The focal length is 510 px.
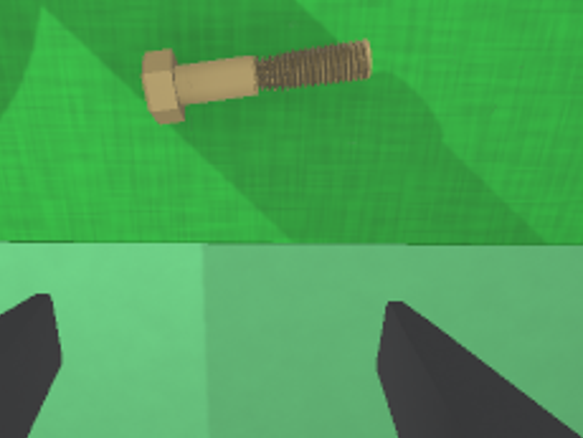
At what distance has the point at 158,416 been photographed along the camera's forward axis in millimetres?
1109

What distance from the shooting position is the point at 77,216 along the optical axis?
0.301 m

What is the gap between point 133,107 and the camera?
28.4cm

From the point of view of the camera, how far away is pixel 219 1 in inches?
10.65

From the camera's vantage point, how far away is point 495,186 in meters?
0.318

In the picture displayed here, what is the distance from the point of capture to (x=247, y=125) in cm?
29.3
